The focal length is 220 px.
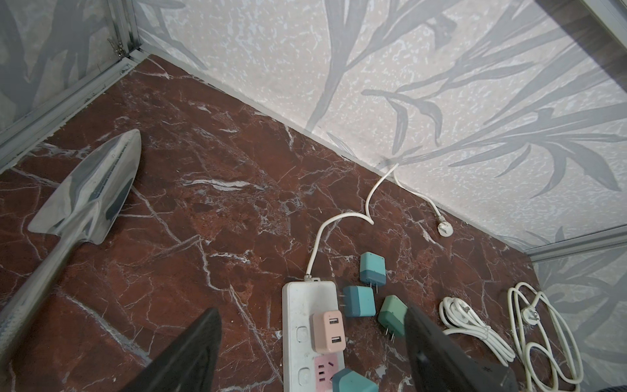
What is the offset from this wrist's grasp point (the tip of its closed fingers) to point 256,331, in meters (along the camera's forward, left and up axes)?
(0.199, 0.075, -0.121)

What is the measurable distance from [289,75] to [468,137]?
39.8cm

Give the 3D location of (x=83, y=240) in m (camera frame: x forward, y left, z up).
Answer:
(0.252, 0.263, -0.049)

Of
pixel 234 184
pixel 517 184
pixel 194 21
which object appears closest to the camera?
pixel 234 184

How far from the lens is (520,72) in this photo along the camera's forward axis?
366 millimetres

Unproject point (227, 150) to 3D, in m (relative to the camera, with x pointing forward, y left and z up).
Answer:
(0.397, 0.154, 0.075)

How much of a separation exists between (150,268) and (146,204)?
0.08 m

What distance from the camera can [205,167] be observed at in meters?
0.37

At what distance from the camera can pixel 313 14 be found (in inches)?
14.21

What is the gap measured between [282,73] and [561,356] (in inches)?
35.85

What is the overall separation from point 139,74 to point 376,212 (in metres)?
0.51

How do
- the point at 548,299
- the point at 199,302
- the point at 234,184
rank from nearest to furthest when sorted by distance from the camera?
the point at 199,302, the point at 234,184, the point at 548,299

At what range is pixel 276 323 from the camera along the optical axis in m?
0.31

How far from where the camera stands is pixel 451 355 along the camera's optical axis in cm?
6.7

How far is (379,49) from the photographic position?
380 millimetres

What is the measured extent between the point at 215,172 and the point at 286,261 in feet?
0.60

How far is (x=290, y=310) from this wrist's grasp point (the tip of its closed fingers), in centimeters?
22.3

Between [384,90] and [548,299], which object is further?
[548,299]

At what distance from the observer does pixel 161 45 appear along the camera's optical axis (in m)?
0.45

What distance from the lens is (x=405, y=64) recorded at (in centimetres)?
39.0

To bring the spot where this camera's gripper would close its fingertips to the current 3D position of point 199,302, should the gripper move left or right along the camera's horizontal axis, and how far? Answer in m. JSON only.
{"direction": "left", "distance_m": 0.145}

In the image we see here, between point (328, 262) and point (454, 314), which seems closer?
point (328, 262)

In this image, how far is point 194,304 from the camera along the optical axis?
278 millimetres

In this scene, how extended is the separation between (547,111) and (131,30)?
79.1 centimetres

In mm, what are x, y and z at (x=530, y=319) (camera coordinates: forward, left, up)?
(518, -515, -276)

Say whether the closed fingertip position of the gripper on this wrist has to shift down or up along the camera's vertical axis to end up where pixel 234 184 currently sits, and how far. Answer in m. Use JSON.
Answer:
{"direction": "up", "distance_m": 0.067}

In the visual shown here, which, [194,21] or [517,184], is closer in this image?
[194,21]
